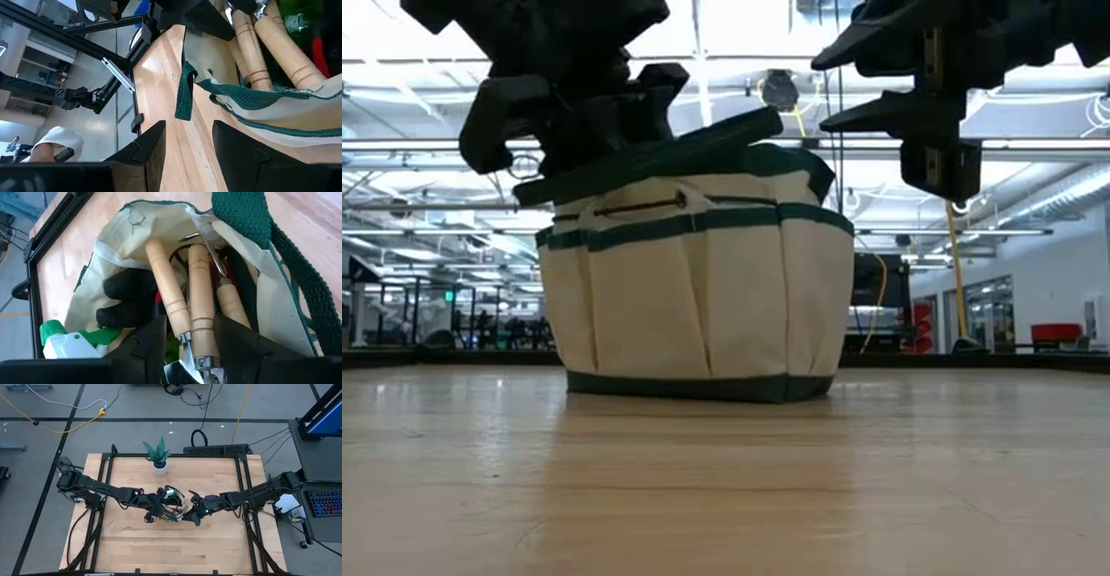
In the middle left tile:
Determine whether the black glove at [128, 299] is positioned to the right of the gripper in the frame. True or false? false
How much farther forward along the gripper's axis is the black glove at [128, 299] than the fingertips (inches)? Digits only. 1.9
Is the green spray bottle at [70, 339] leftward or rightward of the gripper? left
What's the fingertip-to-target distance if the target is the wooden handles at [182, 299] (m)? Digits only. 0.021
